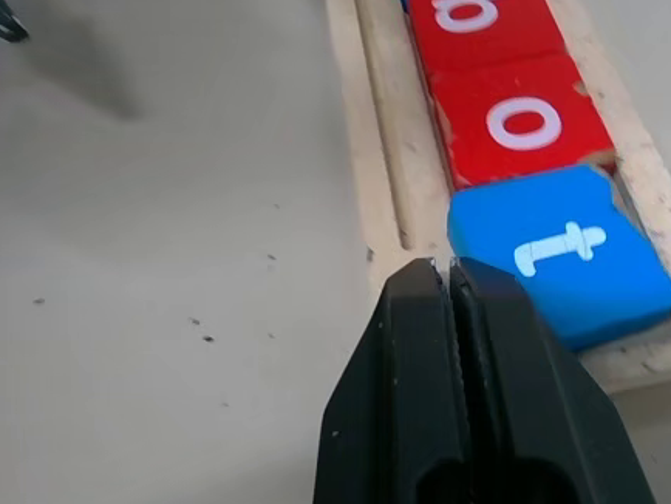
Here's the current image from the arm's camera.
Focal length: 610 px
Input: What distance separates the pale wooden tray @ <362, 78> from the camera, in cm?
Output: 13.7 cm
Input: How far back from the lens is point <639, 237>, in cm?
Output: 9.9 cm
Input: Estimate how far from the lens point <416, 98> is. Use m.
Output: 0.132 m
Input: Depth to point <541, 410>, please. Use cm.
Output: 6.2 cm
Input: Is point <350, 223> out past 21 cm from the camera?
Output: no
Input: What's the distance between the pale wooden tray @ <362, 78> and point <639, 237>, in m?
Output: 0.070 m
